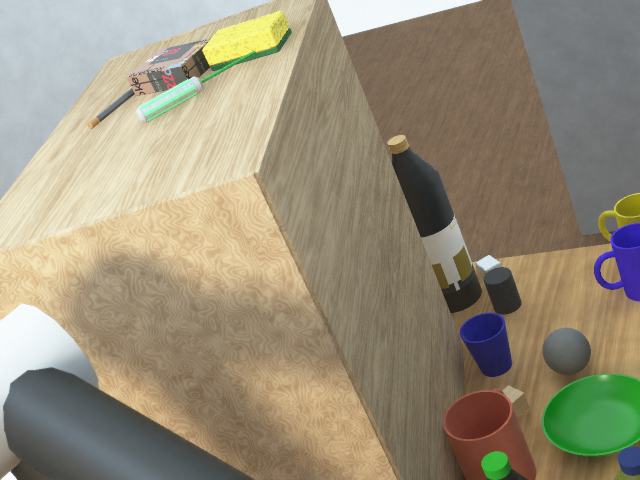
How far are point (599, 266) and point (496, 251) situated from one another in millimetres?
1982

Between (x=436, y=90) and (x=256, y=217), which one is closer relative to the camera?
(x=256, y=217)

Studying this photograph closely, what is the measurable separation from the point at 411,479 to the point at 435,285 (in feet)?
1.54

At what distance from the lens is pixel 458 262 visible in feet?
5.28

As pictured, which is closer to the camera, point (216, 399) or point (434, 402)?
point (216, 399)

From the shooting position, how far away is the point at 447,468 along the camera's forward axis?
122.8cm

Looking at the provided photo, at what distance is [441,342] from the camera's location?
1.40 m

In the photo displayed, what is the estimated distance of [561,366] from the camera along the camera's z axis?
1.39 metres

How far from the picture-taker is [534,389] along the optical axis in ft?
4.65

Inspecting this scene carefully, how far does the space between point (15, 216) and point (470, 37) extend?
455.8 cm

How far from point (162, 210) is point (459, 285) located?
84.3 cm

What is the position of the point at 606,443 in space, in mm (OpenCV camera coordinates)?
(369, 262, 1276)

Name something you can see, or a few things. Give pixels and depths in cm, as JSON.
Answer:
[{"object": "sponge", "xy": [247, 40], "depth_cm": 110.7}, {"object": "mug", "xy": [481, 422], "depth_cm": 130.9}]

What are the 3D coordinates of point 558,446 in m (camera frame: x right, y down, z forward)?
(0.305, 0.264, 1.269)

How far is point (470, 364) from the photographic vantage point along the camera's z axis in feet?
4.99

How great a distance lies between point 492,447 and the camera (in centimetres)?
121.7

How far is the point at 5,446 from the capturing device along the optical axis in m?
0.75

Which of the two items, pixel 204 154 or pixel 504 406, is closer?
pixel 204 154
